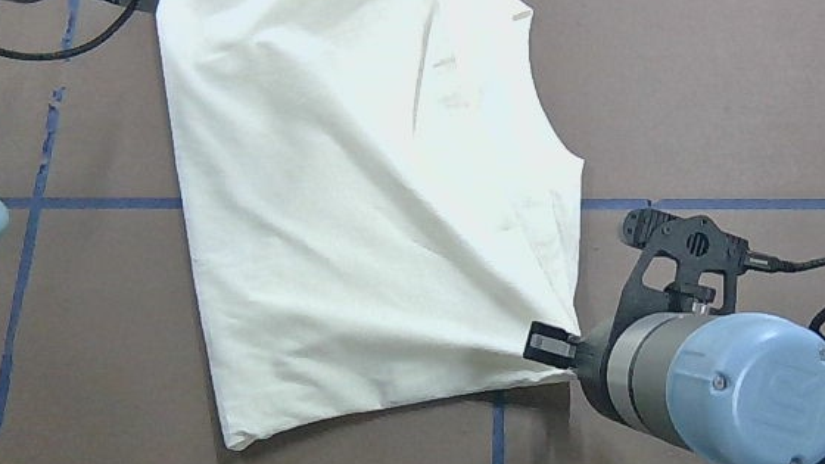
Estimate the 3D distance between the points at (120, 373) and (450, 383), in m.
0.270
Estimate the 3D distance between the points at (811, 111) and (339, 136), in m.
0.425
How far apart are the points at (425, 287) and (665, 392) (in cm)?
36.1
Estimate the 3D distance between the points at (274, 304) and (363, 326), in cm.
7.7
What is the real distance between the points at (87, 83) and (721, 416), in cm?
71.8
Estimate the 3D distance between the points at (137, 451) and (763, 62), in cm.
64.3
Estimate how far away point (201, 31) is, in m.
0.936
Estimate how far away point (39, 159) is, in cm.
90.6
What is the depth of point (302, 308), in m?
0.826
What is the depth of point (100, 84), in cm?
93.5
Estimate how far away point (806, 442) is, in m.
0.486
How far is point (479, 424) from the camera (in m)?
0.826
